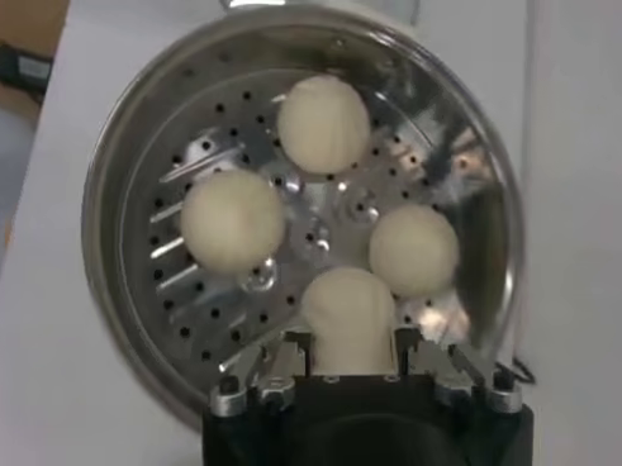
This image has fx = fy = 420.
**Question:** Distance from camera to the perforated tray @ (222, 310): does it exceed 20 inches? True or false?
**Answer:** false

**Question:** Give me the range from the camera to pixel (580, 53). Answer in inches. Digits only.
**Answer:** 21.7

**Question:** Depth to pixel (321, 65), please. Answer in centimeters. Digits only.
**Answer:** 33.5

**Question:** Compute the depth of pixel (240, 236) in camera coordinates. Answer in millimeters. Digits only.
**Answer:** 282

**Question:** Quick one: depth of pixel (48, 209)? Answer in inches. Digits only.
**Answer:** 17.2

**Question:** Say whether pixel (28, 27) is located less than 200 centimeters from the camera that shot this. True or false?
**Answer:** true

